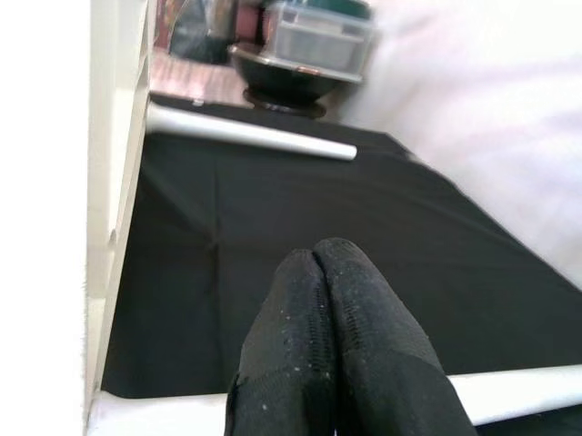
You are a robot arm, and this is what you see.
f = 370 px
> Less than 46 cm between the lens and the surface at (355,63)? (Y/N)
N
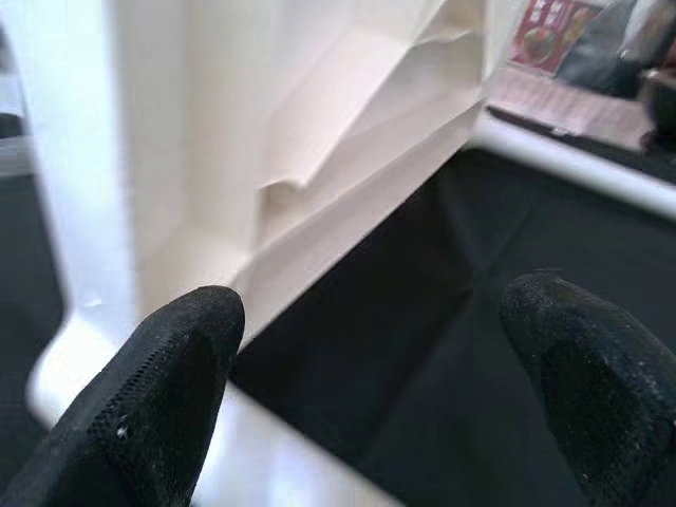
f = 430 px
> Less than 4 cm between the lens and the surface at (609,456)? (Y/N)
N
